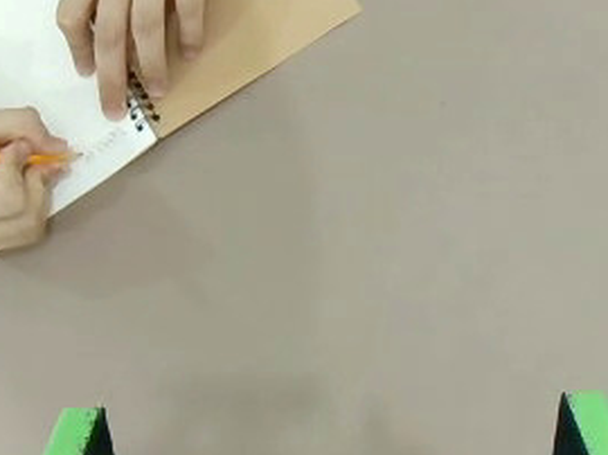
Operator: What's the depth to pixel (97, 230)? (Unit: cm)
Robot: 46.6 cm or so.
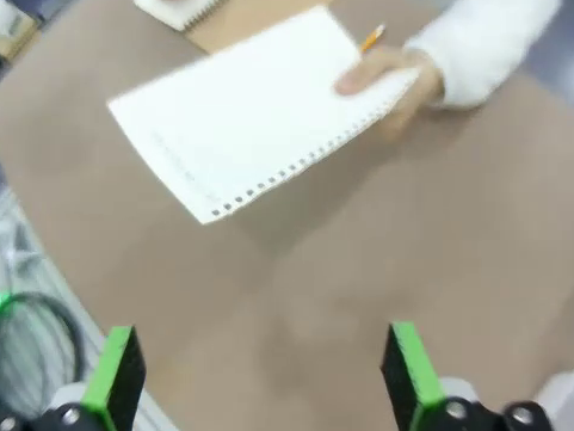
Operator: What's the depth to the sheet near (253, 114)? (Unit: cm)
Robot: 31.0 cm or so.
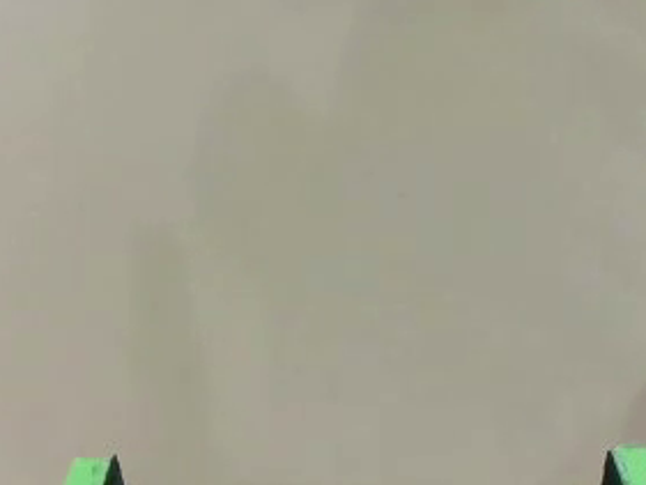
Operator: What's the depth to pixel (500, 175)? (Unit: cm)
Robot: 52.2 cm or so.
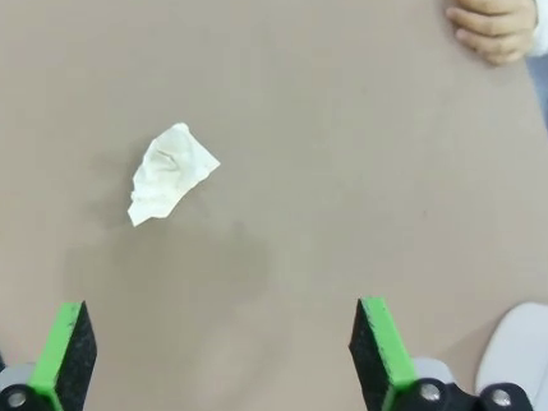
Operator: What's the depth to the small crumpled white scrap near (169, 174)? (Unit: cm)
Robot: 34.4 cm or so.
